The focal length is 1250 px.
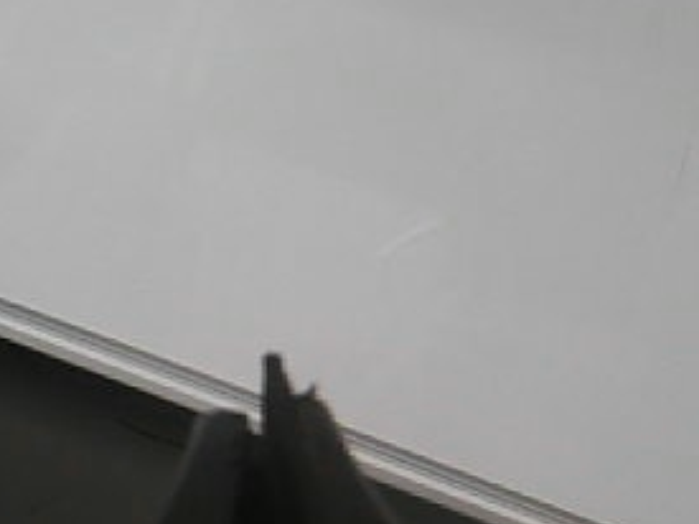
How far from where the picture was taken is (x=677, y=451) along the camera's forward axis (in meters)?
0.456

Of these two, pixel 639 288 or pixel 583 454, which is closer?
pixel 639 288

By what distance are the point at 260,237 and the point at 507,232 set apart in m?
0.091

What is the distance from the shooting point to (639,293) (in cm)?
43.2

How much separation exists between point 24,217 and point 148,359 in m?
0.075

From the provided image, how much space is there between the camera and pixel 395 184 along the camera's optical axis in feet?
1.432

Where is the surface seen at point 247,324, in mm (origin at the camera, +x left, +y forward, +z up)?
(39, 481, -24)

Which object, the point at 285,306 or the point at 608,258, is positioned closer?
the point at 608,258

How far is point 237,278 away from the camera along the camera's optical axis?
47.2 centimetres

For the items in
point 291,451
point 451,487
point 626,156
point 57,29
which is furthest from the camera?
point 451,487

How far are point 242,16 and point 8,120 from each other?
0.107 meters

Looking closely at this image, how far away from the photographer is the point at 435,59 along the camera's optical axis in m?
0.411

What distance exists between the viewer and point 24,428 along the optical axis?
118.5 centimetres

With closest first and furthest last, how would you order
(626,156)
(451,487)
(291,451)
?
1. (291,451)
2. (626,156)
3. (451,487)

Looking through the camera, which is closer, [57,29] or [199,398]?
[57,29]

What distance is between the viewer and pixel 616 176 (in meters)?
0.415

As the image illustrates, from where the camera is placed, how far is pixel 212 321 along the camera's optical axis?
0.484m

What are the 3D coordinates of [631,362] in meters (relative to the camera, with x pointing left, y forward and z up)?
(-0.096, 0.445, -0.034)

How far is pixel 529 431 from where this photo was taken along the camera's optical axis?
0.469 metres

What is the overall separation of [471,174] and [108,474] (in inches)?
32.36

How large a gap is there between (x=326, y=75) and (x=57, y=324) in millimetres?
163

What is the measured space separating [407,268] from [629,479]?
0.109 metres

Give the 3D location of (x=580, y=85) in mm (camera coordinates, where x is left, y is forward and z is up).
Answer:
(-73, 403, 56)
